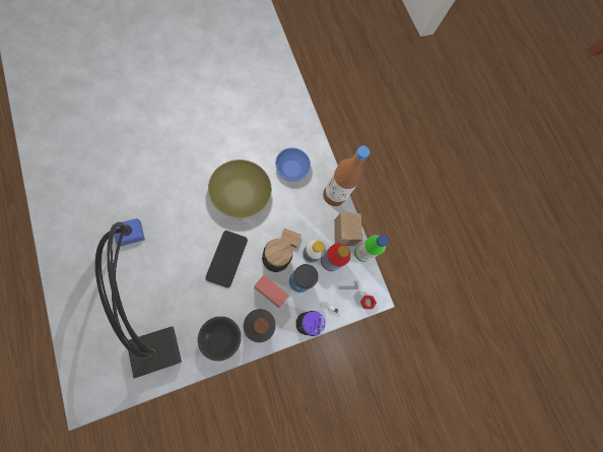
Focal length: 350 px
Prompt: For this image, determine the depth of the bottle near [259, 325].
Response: about 27.9 in

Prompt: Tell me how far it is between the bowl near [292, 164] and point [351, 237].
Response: about 12.5 in

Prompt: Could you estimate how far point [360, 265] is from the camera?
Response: about 42.9 in

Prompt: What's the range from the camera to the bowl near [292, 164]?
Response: about 45.1 in

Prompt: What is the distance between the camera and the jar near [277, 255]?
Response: about 37.6 in

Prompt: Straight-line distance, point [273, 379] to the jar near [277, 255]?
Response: about 35.3 in

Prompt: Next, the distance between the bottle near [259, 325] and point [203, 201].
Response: about 19.8 in

